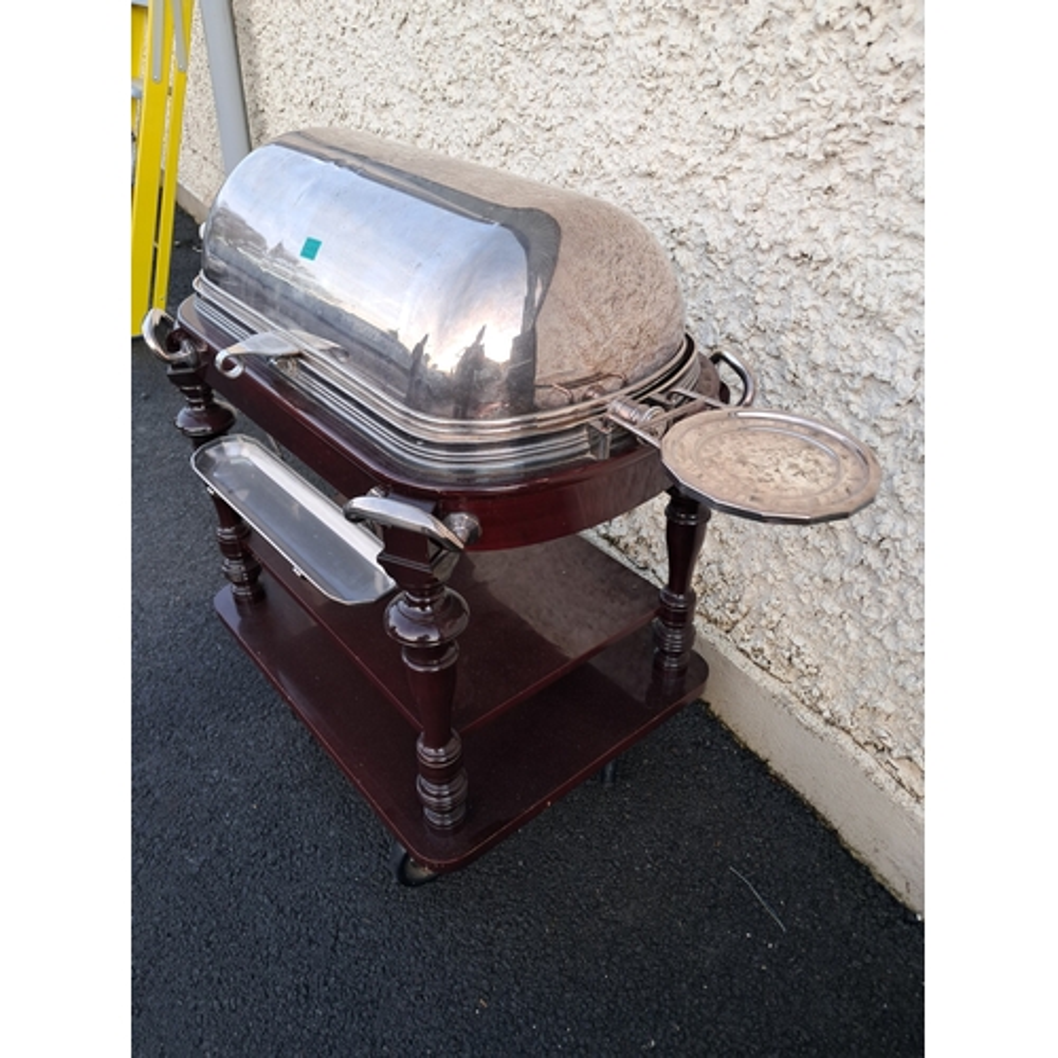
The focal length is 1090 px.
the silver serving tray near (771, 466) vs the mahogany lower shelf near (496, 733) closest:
silver serving tray
